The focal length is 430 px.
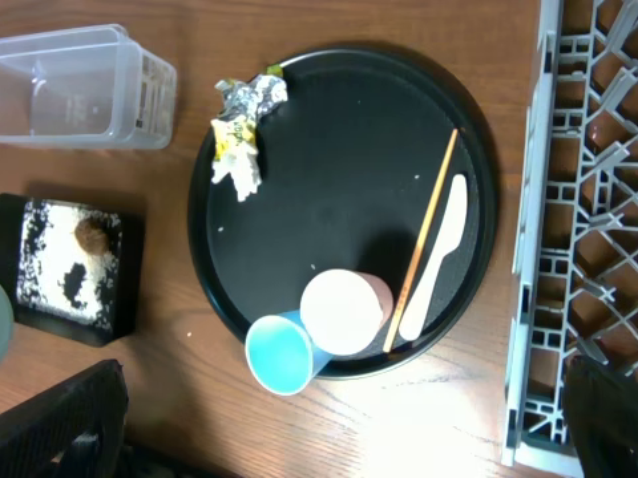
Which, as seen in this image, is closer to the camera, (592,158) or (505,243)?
(592,158)

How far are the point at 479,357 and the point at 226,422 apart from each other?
322 mm

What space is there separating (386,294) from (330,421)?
0.564ft

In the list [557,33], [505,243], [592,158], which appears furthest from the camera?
[505,243]

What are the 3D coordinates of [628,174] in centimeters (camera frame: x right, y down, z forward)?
(27.2, -5.7, 36.1)

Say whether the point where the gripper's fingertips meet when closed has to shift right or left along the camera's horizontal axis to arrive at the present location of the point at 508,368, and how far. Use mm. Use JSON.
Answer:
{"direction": "right", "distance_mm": 166}

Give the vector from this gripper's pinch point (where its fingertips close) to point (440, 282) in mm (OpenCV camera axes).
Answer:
(118, 9, 337)

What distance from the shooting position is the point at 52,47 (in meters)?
0.571

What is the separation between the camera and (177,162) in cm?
58.0

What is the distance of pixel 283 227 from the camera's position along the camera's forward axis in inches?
20.06

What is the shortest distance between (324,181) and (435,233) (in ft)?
0.451

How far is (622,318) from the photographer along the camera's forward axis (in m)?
0.363

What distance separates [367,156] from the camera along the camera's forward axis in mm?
467

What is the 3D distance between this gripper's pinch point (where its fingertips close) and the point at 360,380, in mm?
401

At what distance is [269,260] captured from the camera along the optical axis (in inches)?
20.35

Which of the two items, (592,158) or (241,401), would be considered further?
(241,401)

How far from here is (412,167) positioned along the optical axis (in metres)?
0.446

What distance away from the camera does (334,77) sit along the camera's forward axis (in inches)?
19.06

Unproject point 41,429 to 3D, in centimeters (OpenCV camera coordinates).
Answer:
(-4.4, 3.0, 7.1)

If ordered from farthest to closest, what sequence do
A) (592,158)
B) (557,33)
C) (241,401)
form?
(241,401) → (592,158) → (557,33)

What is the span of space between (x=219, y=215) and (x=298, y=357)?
0.706ft

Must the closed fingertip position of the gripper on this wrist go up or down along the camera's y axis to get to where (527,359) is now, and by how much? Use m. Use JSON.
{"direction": "down", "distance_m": 0.067}

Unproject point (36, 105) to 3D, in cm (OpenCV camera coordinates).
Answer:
(-44.0, -20.9, 69.4)

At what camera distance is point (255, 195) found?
52.5 centimetres

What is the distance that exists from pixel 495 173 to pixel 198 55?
40.3 centimetres

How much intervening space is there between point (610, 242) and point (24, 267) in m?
0.797

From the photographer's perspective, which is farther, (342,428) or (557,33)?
(342,428)
